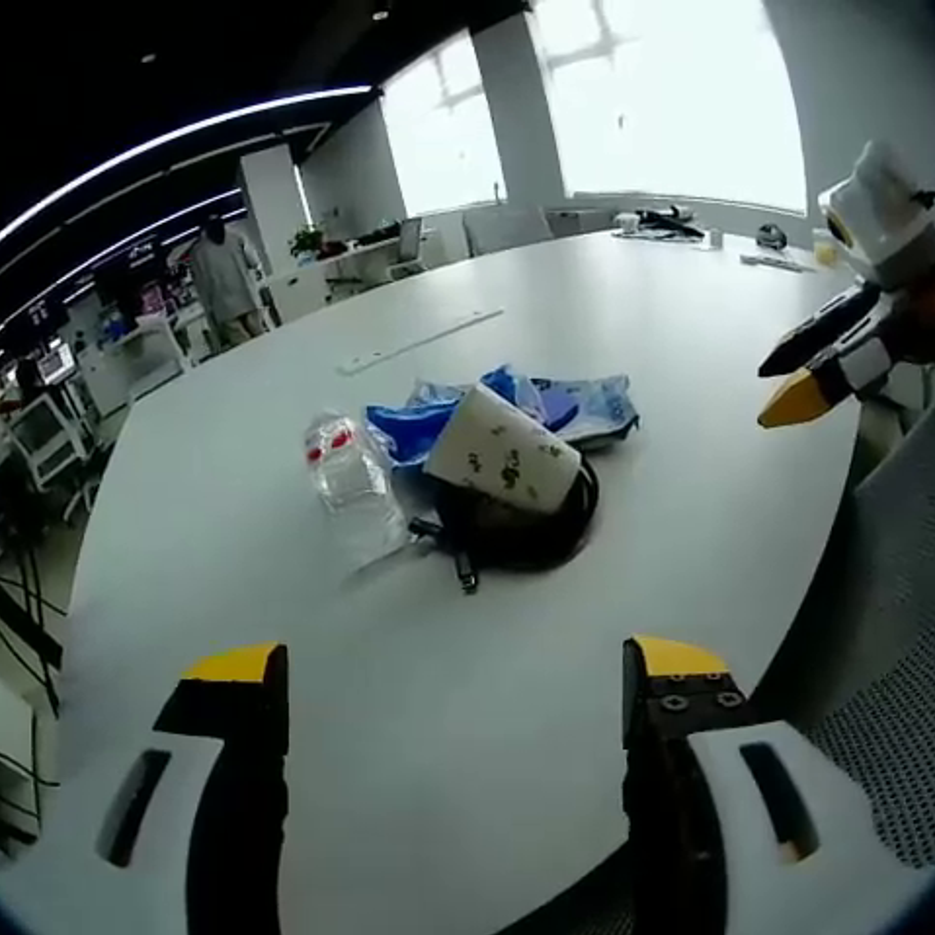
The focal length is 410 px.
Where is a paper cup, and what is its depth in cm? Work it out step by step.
Location: (492, 449)
Edges: (446, 425), (570, 487)
Size in the image = sqrt((570 - 446)^2 + (487 - 425)^2) = 139 px
Actual size: about 8.2 cm
Depth = focal length * actual size / size in the image = 410 * 8.2 / 139 = 24.2 cm
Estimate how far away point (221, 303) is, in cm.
226.0
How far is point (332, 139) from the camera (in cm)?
444.0
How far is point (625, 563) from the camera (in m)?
0.228
